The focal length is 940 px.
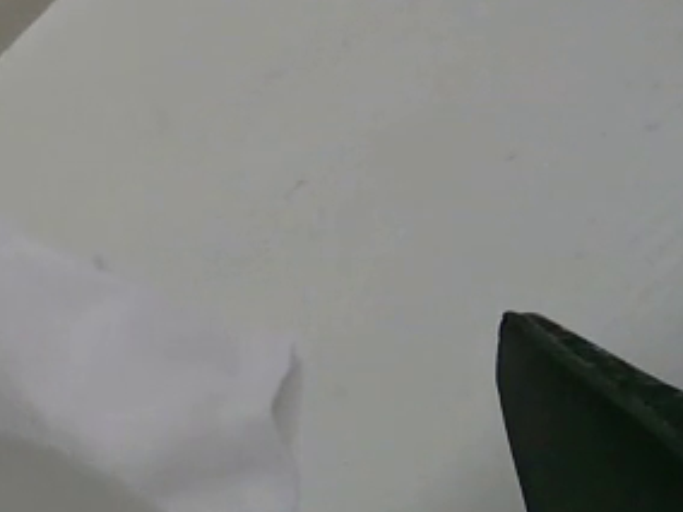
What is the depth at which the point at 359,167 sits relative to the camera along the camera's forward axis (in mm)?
329

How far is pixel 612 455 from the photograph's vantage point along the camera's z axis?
0.356 feet

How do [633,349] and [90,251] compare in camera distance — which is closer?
[633,349]

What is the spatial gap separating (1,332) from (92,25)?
0.226 meters

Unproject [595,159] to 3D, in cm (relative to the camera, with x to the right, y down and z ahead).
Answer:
(7.2, -2.8, 27.9)

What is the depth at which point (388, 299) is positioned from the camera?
29.2 centimetres

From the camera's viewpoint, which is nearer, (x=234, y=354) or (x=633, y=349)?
(x=633, y=349)

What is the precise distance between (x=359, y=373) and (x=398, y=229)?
0.050 meters

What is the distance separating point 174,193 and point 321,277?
96 mm

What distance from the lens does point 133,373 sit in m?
0.323

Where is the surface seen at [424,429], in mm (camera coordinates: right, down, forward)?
(22, 47, 261)

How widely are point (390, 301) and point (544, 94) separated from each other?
8.2 centimetres

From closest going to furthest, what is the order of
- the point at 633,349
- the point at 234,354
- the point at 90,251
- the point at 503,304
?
the point at 633,349, the point at 503,304, the point at 234,354, the point at 90,251

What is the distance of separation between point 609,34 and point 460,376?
12.0 cm

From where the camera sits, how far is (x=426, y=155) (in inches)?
12.40

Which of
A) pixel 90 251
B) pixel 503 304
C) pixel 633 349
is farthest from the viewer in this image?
pixel 90 251

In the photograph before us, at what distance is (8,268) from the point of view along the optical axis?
34.6 centimetres

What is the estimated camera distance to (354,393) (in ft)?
0.917

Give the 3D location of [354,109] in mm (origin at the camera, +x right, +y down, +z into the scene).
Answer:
(4, -54, 345)

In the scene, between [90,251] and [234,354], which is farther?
[90,251]

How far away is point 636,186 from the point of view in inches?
10.51

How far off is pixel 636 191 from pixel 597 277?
2.8 centimetres

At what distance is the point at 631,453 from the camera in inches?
4.06
